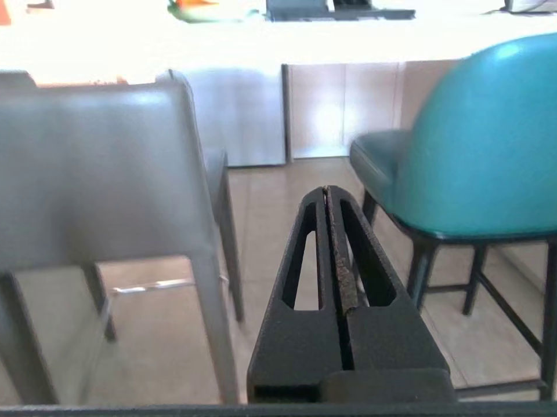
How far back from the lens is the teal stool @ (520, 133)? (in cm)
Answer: Around 46.2 centimeters.
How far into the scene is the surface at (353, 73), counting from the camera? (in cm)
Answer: Around 220.0 centimeters.
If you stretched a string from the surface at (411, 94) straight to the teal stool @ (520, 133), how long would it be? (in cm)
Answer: Around 180.7 centimeters.
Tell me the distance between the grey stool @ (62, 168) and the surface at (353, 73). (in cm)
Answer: Around 198.6 centimeters.
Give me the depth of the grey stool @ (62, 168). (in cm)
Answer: Around 51.0 centimeters.
